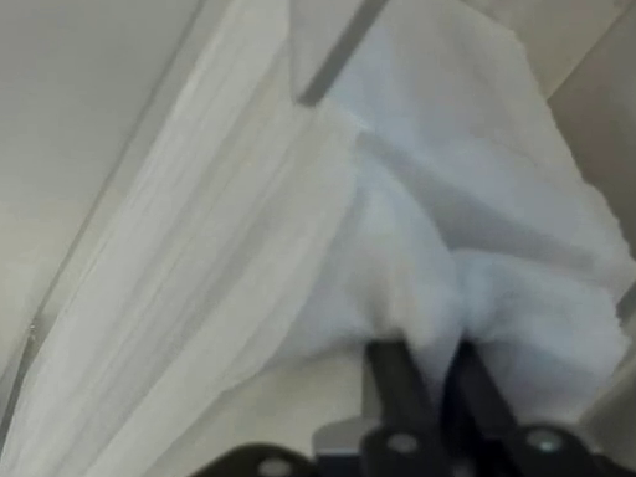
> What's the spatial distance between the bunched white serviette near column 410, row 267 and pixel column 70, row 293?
19.7 centimetres
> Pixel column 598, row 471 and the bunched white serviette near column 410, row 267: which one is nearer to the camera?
pixel column 598, row 471
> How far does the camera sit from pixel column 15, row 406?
30.6 centimetres
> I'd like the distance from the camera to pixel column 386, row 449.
12.5 centimetres
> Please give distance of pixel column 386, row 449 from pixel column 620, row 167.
16.4 centimetres
